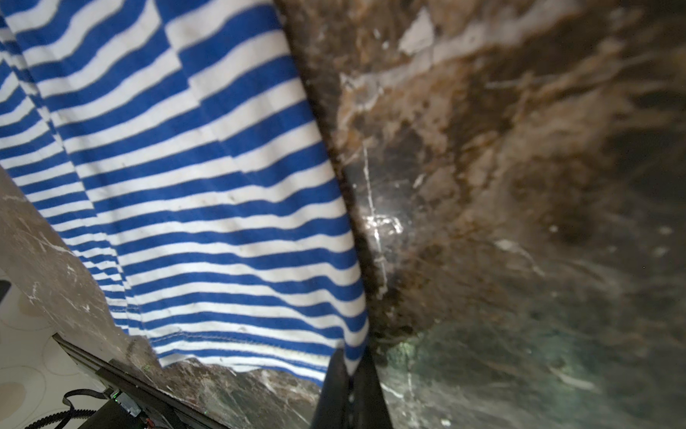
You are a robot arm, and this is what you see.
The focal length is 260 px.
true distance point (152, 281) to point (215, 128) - 3.7 inches.
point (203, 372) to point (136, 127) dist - 7.1 inches.
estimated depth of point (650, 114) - 1.6 inches.
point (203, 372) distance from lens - 7.9 inches.
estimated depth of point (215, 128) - 2.7 inches.
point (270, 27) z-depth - 2.2 inches.
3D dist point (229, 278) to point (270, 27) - 3.4 inches.
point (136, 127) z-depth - 3.7 inches.
